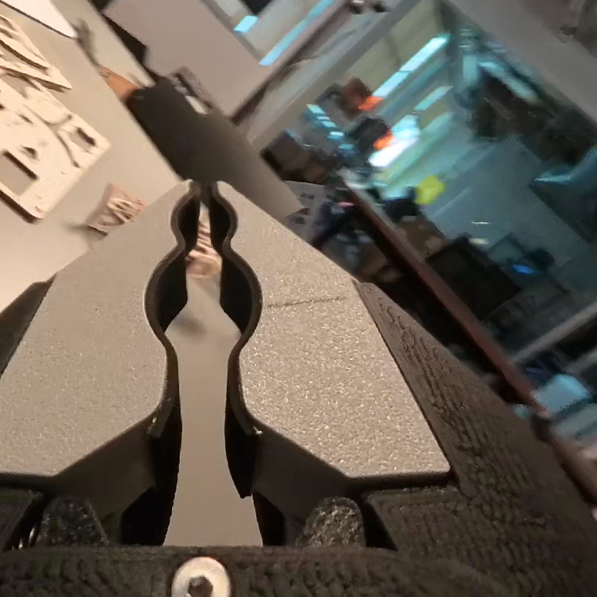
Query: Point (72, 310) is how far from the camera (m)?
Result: 0.085
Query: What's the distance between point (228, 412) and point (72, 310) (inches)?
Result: 1.3
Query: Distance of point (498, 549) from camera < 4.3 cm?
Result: no
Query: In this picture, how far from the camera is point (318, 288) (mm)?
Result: 97
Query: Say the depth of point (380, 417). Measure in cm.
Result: 7.7
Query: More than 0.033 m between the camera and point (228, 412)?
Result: yes
